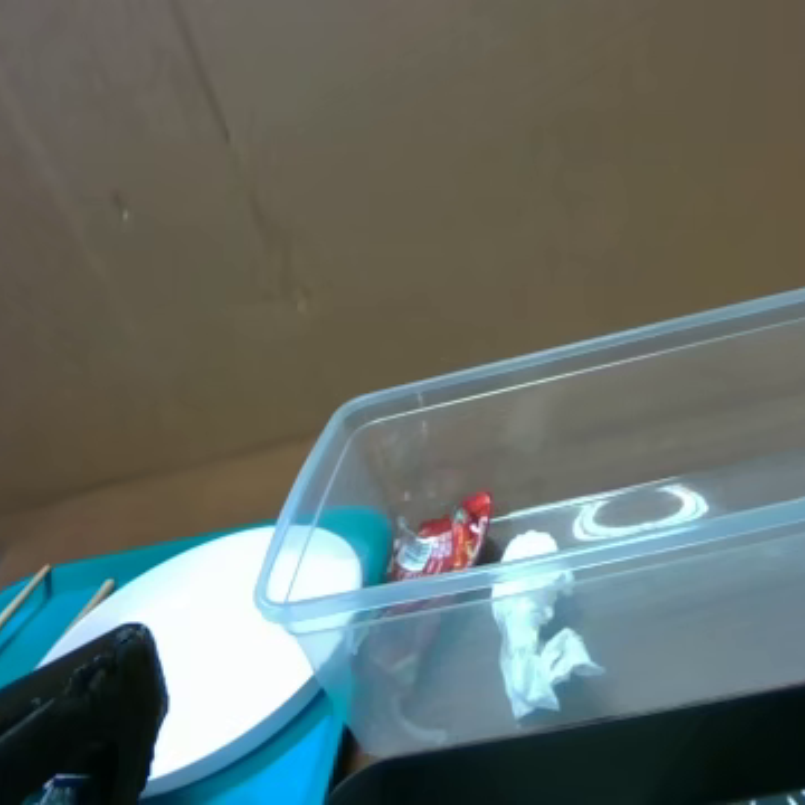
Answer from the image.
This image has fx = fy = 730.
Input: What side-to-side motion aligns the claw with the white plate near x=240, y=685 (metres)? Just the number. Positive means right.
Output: -0.137
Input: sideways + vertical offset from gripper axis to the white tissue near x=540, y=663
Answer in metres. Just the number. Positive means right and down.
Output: +0.013, +0.144
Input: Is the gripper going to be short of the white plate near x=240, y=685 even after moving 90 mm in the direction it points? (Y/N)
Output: Y
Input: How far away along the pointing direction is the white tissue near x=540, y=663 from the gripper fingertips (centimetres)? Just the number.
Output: 14.8
